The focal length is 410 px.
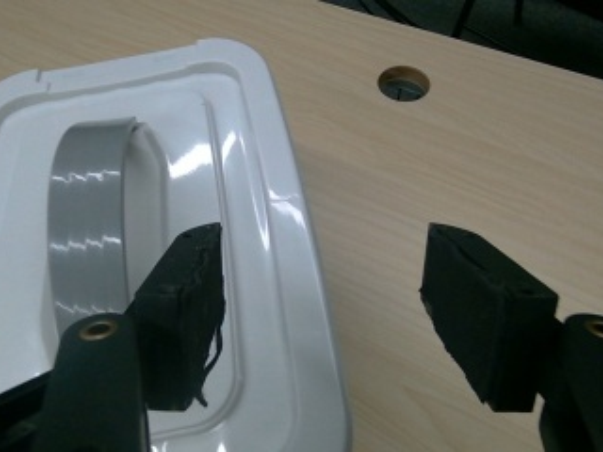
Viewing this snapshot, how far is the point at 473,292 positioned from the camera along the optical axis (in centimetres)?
7.8

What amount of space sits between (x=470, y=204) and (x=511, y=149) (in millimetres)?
71

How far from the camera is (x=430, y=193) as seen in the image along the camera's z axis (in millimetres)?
335

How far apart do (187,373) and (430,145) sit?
0.330 m

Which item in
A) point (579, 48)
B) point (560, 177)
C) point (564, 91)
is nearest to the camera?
point (560, 177)

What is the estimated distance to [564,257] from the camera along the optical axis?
0.304 m

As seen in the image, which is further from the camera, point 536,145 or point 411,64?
point 411,64

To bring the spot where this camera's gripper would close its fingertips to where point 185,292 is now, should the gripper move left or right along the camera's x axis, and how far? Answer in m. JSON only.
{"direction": "left", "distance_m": 0.025}

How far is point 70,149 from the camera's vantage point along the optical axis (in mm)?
167

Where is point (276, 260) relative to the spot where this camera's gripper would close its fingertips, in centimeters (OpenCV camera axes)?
(-1.6, 0.8, 5.6)

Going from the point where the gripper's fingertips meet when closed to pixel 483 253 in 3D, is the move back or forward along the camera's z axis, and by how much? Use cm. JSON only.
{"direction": "back", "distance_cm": 2.9}

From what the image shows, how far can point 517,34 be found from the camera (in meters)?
1.347

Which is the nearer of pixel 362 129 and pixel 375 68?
pixel 362 129

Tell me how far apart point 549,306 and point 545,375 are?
0.012m

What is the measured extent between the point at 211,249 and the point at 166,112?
0.160 meters

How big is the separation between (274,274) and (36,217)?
4.85 inches

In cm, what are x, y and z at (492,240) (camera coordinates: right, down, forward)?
(14.4, 1.1, 31.2)

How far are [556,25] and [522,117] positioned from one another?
130.2 centimetres

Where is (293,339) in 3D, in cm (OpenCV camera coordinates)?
(-0.3, 4.3, 15.3)

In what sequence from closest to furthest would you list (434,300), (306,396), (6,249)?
1. (434,300)
2. (306,396)
3. (6,249)

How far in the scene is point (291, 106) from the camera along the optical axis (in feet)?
1.272

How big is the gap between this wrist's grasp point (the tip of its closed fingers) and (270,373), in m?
0.064

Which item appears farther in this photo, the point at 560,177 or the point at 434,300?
the point at 560,177

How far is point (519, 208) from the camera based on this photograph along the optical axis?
325mm

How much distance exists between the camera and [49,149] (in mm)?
217

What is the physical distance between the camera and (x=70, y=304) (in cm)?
15.1

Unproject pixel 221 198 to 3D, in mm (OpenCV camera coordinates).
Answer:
(-38, -13, 191)
